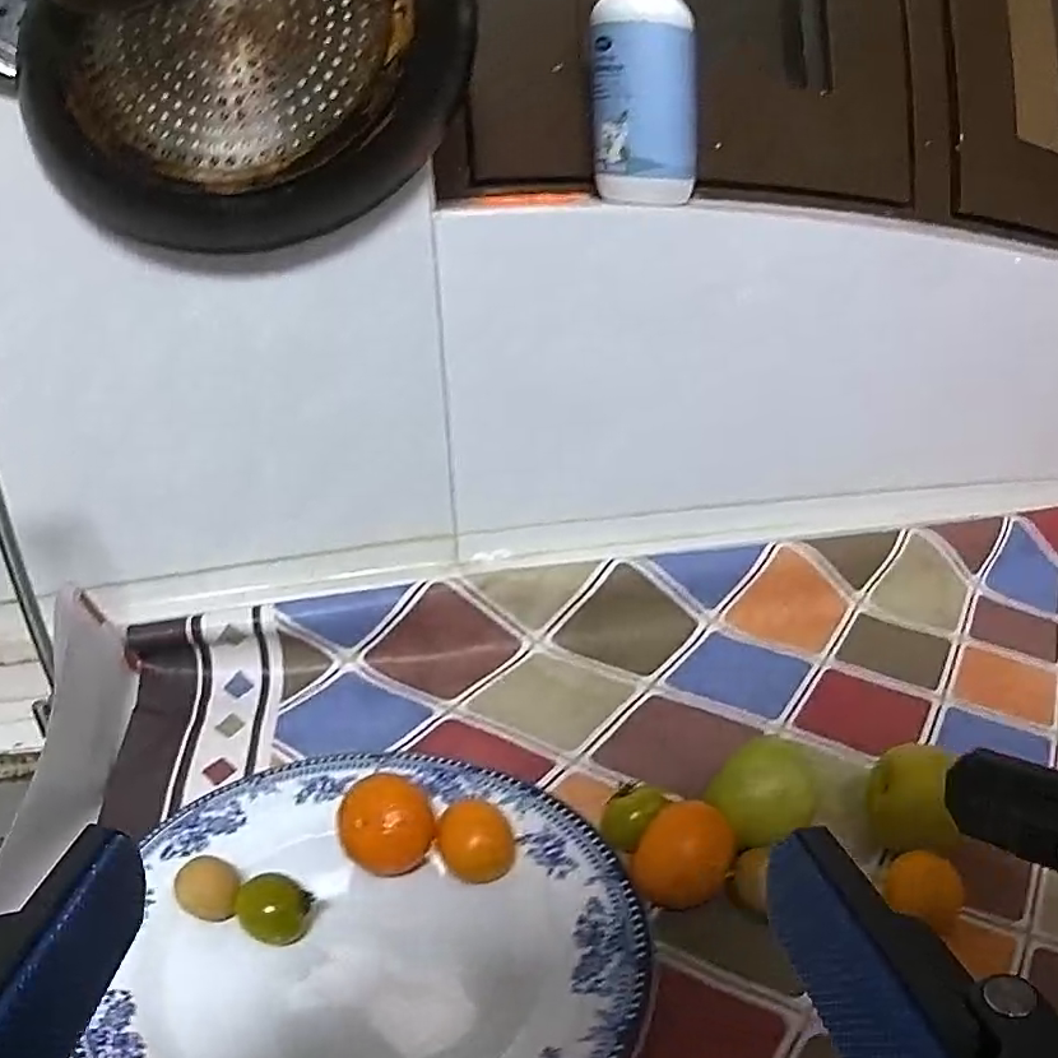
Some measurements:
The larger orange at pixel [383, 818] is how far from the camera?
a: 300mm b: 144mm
a: 300mm
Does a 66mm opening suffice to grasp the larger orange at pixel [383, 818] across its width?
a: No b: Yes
b: Yes
